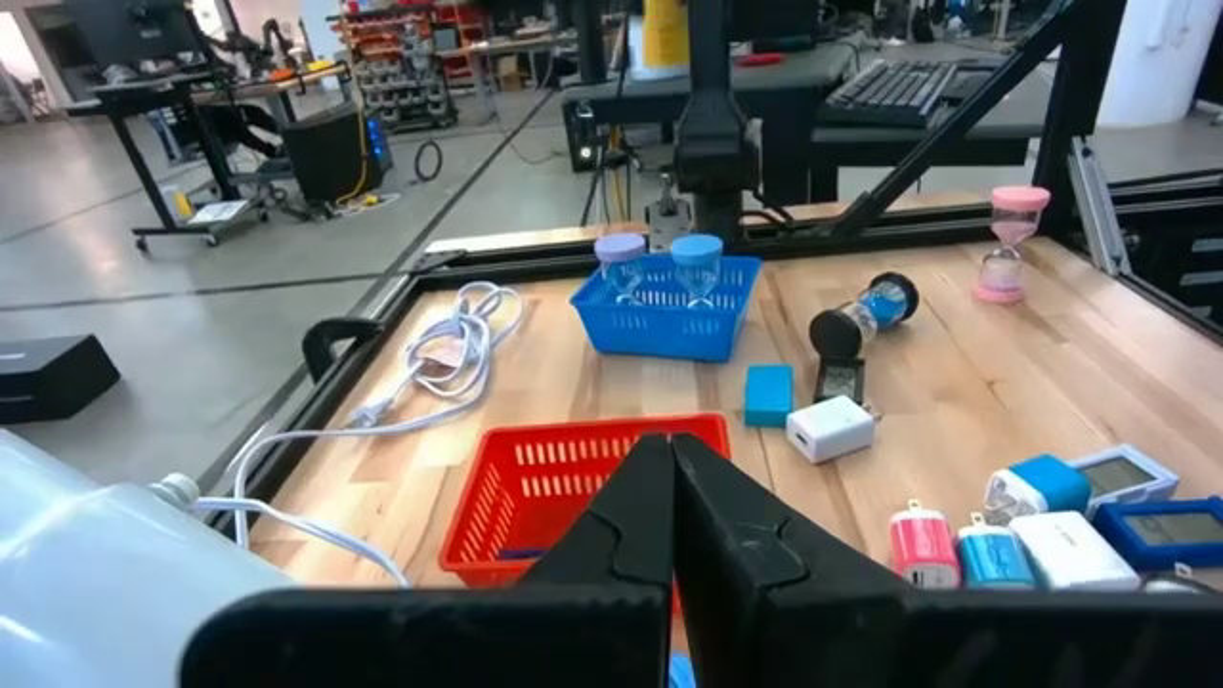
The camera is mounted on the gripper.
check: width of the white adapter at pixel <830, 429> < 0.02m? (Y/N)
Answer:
N.
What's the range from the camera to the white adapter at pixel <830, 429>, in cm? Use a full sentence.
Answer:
The white adapter at pixel <830, 429> lies at roughly 41.3cm from the camera.
